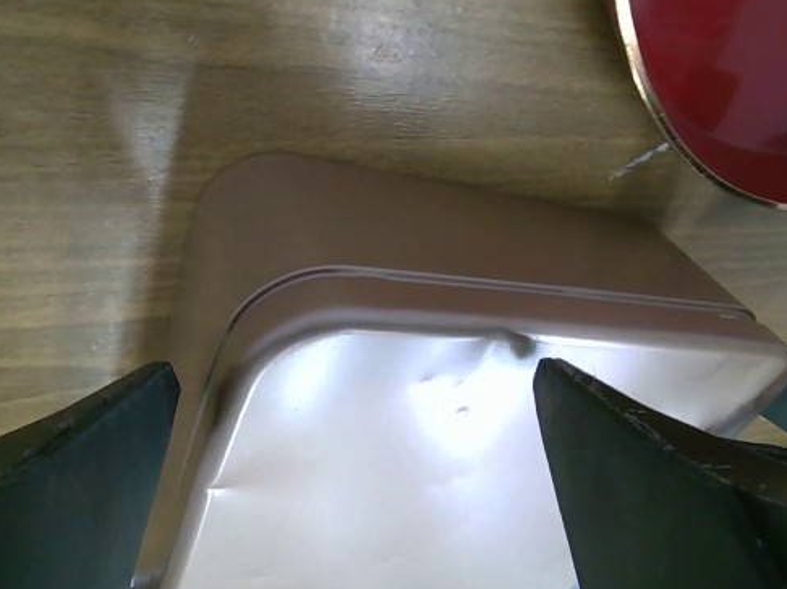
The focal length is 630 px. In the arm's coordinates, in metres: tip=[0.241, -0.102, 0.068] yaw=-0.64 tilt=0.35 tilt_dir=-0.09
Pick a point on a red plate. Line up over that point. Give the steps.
Red plate: pixel (745, 4)
Spot straight below the gripper: (352, 366)
Offset right in the image ≈ 0.139 m
Offset up in the image ≈ 0.055 m
Image right, in the arm's axes = (cos(yaw), sin(yaw)) = (cos(-0.64), sin(-0.64)) = (0.802, -0.597)
Image up, in the arm's axes = (-sin(yaw), cos(yaw)) = (0.597, 0.802)
Move = offset right × image right + offset up × image up = 0.139 × (0.802, -0.597) + 0.055 × (0.597, 0.802) = (0.144, -0.039) m
Goal = tip + move = (0.241, -0.102) + (0.144, -0.039) = (0.385, -0.141) m
Length of the move = √(0.144² + (-0.039)²) = 0.149 m
Lined up before moving (within 0.02 m)? 0.149 ≥ 0.02, so no
